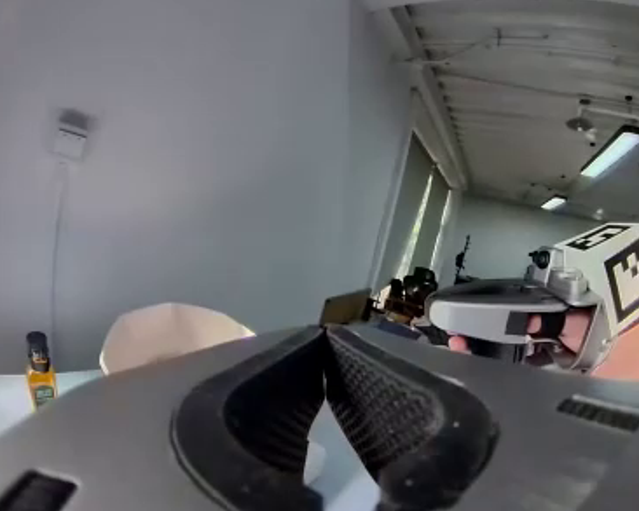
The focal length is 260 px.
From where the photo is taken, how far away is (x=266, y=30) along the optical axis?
0.69 metres

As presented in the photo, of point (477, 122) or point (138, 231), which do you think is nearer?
point (138, 231)

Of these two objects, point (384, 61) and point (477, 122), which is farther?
point (477, 122)

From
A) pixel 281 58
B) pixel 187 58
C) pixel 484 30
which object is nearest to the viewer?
pixel 187 58

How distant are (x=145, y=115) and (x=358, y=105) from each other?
3.599ft

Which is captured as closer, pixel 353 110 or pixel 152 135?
pixel 152 135

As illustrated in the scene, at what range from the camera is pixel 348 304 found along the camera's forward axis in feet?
6.04

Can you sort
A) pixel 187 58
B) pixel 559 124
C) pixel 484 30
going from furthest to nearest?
pixel 559 124, pixel 484 30, pixel 187 58

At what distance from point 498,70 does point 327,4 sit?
1535mm

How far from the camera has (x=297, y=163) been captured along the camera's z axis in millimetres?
1048

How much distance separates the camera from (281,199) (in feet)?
3.45

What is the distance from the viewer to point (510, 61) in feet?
4.28

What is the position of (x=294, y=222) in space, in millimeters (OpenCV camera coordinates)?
(-113, -145, 1159)

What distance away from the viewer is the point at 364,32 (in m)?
1.08

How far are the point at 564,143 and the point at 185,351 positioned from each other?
377.1 centimetres

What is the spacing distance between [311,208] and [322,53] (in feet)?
2.34

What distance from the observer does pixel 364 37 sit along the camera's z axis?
43.15 inches

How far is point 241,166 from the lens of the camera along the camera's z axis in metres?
0.84

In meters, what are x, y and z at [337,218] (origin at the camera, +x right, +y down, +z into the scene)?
(0.102, -0.202, 1.453)

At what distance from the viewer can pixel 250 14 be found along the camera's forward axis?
2.044 ft

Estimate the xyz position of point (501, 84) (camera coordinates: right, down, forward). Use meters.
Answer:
(1.536, -1.351, 1.610)

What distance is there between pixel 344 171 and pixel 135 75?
3.509ft

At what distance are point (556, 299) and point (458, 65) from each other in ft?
7.40
